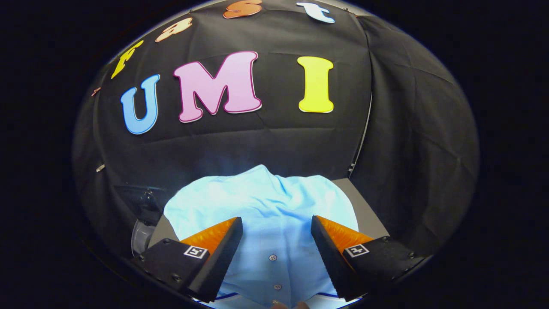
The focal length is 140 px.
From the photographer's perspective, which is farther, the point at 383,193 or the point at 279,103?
the point at 383,193

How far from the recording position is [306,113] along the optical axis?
1.820 ft

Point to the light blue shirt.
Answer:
[266,206]

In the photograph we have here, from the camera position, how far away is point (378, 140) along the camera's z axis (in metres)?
0.57

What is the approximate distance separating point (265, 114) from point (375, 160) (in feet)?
1.99

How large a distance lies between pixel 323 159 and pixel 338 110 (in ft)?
0.96

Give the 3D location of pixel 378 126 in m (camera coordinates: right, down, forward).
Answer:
(0.501, -0.191, 0.553)

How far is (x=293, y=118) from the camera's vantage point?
557 millimetres

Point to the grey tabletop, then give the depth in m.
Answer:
[364,210], 0.189 m

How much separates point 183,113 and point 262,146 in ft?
1.26

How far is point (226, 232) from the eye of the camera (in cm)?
10.8

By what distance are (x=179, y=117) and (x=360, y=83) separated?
2.793 ft

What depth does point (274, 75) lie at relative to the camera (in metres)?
0.46

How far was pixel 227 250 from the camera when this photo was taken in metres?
0.09

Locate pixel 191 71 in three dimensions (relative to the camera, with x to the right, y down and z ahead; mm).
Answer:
(-357, -416, 373)

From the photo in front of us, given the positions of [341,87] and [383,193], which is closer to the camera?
[341,87]

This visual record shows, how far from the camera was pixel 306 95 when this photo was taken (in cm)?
51.5

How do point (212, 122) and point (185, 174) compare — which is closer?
point (212, 122)

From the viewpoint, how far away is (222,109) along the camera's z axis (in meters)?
0.49
